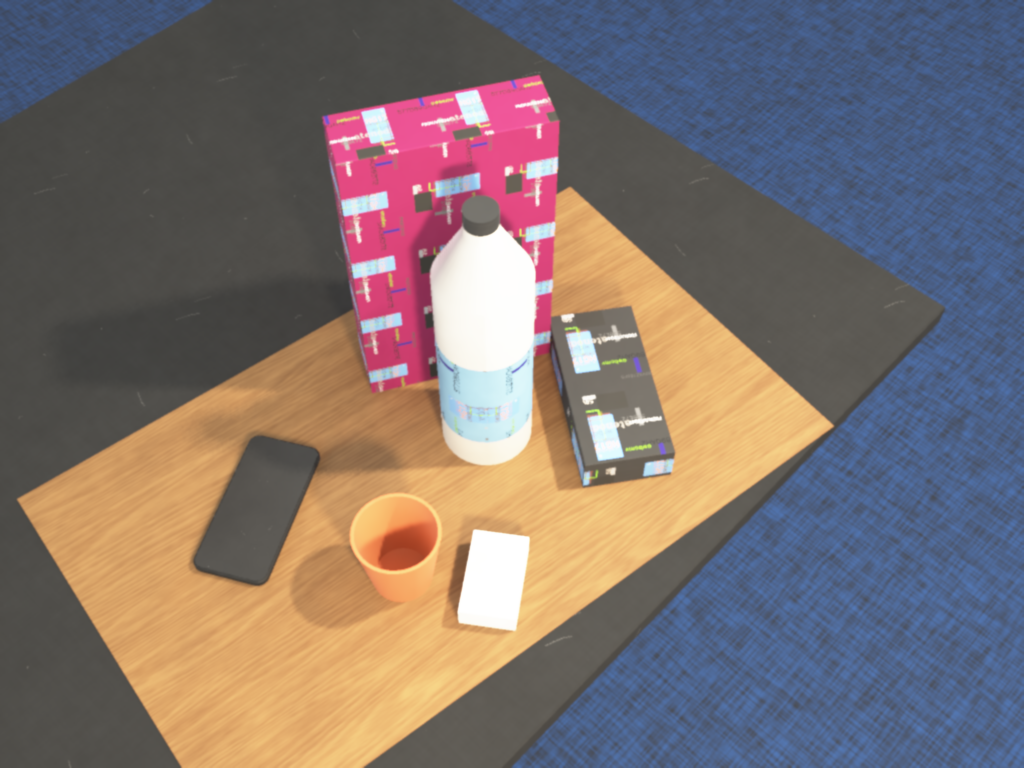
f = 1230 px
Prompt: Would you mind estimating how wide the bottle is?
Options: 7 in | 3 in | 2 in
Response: 3 in

